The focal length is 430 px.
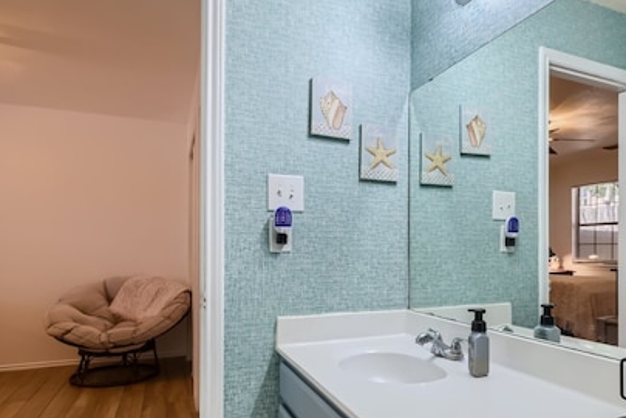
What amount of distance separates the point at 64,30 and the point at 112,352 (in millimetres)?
2390

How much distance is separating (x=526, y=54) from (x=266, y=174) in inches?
37.3

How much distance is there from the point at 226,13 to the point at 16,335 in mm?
3968

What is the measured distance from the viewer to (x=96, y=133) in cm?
466

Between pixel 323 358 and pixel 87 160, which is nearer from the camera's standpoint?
pixel 323 358

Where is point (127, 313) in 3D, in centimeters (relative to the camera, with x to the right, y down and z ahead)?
(-168, 98, 416)

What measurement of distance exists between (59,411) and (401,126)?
3042 mm

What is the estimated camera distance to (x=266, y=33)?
169 centimetres

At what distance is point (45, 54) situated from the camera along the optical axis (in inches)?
138

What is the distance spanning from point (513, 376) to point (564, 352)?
0.17 metres

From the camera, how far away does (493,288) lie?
1.37 m

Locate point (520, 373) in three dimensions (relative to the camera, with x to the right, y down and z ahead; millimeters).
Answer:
(597, 473, 1133)

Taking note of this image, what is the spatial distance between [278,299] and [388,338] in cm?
46

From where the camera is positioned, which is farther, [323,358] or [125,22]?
[125,22]

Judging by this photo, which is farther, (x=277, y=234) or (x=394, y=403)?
(x=277, y=234)

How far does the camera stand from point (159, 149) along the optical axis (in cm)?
482

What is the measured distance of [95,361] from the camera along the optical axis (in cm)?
427

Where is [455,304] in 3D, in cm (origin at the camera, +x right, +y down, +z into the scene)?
(53, 35, 152)

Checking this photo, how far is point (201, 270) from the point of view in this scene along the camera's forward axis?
5.31 feet

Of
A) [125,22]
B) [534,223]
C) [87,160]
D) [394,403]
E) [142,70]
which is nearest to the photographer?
[394,403]

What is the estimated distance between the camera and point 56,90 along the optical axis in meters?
4.16

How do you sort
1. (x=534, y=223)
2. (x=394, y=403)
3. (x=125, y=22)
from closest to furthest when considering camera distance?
(x=394, y=403)
(x=534, y=223)
(x=125, y=22)

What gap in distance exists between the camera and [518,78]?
4.39ft
